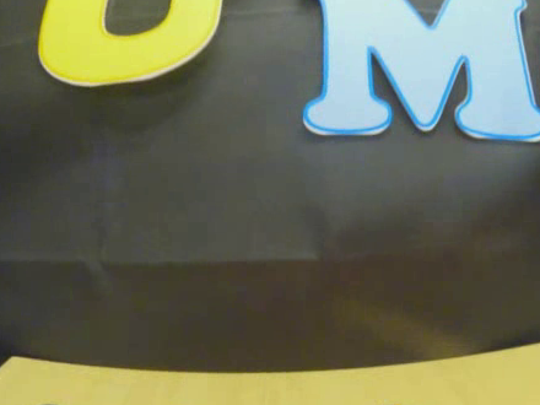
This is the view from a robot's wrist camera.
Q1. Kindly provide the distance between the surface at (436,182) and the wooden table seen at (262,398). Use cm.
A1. About 39.0 cm.

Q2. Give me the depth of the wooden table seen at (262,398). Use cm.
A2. 43.6 cm from the camera.

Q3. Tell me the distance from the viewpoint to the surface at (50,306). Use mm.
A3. Depth: 536 mm.

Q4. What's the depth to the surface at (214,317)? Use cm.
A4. It's roughly 52.5 cm from the lens.

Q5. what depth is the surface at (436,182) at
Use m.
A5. Close to 0.485 m.

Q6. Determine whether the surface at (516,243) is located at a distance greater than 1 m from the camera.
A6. no

